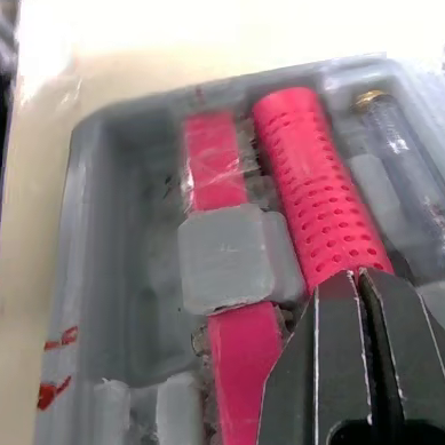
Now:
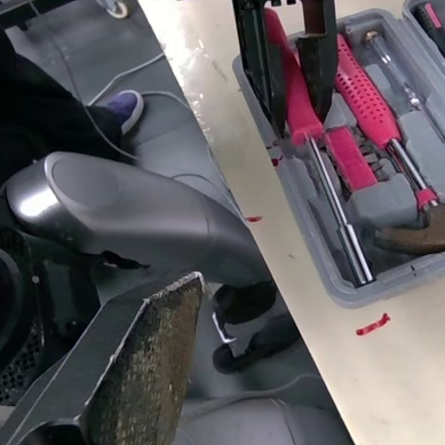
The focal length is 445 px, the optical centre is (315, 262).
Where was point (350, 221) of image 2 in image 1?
out of view
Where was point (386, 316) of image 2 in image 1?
out of view
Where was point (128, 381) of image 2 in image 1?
on the gripper
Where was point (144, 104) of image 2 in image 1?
hidden
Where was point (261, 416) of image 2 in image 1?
out of view
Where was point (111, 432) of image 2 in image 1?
on the gripper
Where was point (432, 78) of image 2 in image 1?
out of view
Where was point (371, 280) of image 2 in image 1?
out of view
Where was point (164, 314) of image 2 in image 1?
on the gripper
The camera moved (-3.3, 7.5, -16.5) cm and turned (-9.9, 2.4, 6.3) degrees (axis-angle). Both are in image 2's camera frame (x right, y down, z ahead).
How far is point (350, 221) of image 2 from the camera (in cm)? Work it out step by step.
In image 1: out of view, so can't triangulate
Depth ≈ 24.1 cm
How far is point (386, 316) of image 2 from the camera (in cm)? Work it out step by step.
In image 1: out of view, so can't triangulate
Depth ≈ 23.1 cm
